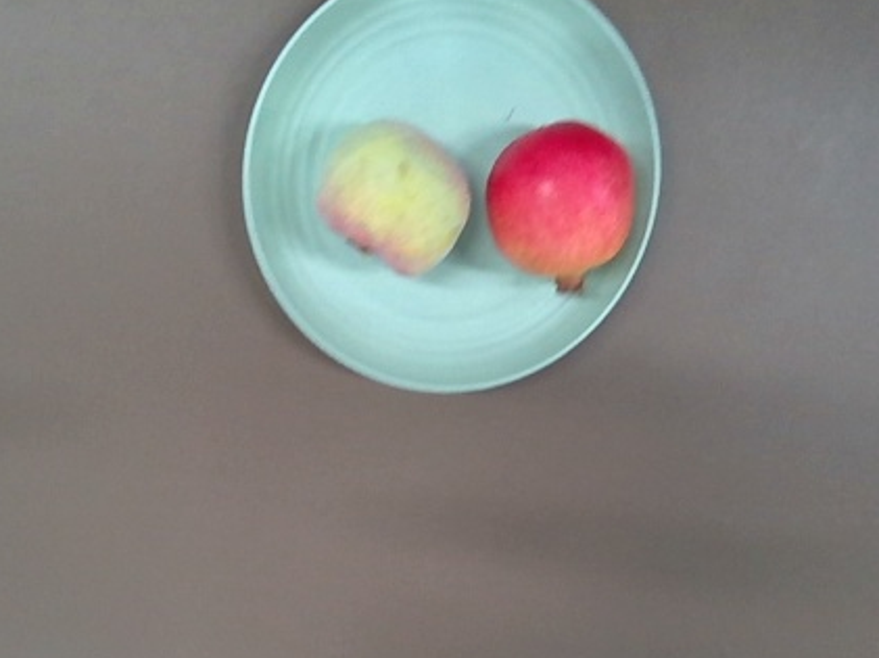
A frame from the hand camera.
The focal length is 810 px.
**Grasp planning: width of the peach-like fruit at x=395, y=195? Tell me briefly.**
To grasp the peach-like fruit at x=395, y=195, the gripper must open about 78mm.

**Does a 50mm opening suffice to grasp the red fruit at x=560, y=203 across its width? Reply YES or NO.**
NO

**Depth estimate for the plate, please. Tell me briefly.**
The camera is separated from the plate by 429mm.

